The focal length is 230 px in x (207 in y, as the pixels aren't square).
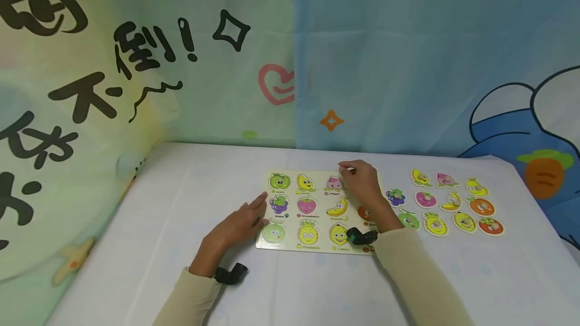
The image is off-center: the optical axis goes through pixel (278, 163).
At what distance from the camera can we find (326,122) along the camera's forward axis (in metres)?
0.590

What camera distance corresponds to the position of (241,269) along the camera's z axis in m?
0.439

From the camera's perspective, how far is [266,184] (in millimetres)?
581

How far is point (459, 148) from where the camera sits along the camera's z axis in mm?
628

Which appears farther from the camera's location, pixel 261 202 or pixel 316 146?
pixel 316 146

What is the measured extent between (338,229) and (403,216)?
0.155 meters

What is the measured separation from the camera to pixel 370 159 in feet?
2.076

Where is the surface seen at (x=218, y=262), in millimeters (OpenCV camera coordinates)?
(-108, 199, 406)

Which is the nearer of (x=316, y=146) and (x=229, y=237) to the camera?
(x=229, y=237)

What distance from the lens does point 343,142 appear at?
2.117 feet

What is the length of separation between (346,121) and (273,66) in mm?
241

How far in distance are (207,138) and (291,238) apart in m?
0.389

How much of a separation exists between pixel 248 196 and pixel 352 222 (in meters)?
0.254

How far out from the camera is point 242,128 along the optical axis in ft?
2.082

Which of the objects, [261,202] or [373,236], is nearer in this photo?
[373,236]

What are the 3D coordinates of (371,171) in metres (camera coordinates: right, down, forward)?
(0.198, 0.018, 0.477)

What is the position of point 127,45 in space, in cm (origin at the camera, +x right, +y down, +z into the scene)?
(-29.4, -25.6, 43.9)

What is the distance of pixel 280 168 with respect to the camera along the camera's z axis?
24.17 inches

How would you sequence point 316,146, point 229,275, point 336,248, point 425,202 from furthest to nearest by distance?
point 316,146 → point 425,202 → point 336,248 → point 229,275

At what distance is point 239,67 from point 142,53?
0.201 meters

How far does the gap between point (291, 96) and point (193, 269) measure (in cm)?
44.1

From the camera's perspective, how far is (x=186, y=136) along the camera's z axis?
2.110ft

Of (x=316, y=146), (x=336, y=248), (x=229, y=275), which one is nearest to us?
(x=229, y=275)
